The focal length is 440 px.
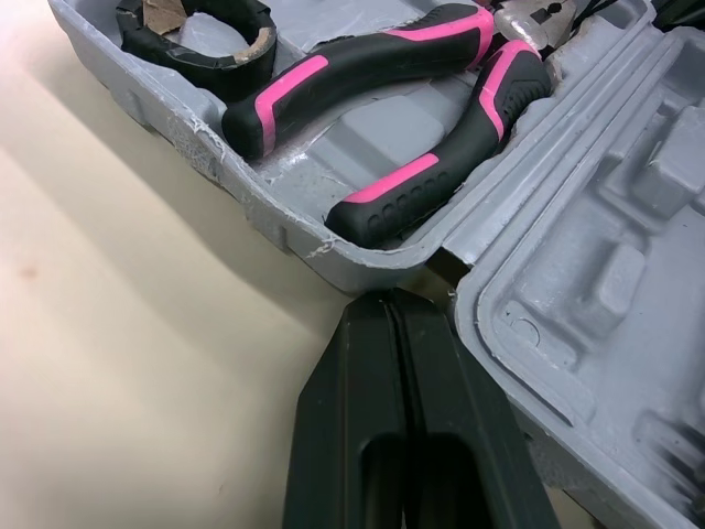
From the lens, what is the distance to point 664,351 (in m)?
0.10

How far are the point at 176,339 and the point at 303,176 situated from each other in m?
0.05

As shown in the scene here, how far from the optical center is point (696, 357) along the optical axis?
0.10 metres

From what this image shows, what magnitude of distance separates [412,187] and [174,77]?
0.06 m

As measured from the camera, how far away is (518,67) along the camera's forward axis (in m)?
0.13

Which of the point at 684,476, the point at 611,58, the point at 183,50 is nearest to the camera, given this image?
the point at 684,476

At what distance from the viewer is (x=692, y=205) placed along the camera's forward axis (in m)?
0.13

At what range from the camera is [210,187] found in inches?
4.45

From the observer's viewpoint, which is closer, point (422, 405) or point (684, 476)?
point (422, 405)

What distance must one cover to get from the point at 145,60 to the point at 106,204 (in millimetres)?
39

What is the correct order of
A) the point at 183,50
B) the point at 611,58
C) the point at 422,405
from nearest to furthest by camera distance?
the point at 422,405 → the point at 183,50 → the point at 611,58

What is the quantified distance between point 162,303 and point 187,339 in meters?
0.01

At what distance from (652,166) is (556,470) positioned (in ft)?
0.32

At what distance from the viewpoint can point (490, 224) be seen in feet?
0.33

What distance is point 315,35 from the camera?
0.437 ft

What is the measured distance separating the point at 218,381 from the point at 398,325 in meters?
0.04

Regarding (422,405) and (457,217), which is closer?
(422,405)

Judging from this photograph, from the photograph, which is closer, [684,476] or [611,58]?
[684,476]

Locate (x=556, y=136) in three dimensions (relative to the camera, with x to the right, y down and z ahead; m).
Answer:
(0.059, -0.037, 0.121)

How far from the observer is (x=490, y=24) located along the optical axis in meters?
0.14

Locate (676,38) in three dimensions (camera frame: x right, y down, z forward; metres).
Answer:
(0.130, -0.091, 0.168)

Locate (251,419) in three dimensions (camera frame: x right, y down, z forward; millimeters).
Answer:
(-20, 31, 87)

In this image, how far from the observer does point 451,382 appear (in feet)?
0.21
